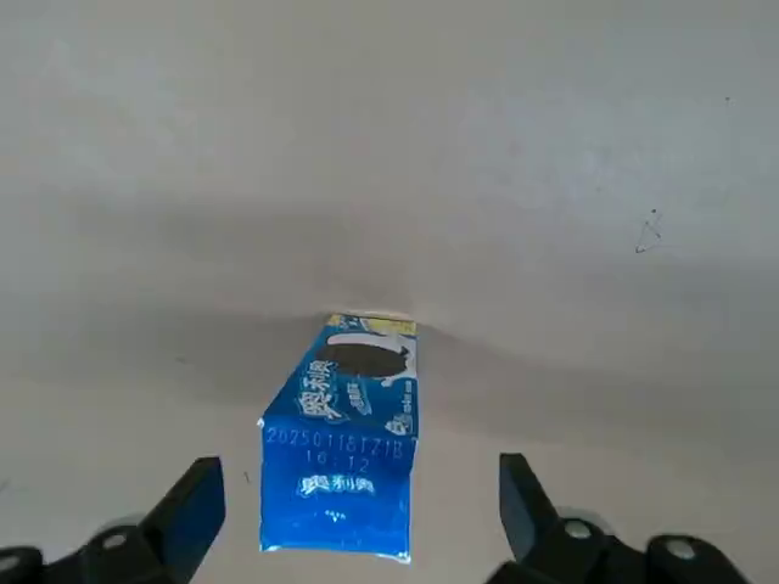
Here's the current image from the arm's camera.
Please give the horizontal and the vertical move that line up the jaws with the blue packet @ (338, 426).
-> 0.011 m to the left; 0.001 m up
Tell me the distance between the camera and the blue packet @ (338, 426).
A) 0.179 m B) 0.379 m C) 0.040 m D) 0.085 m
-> A)
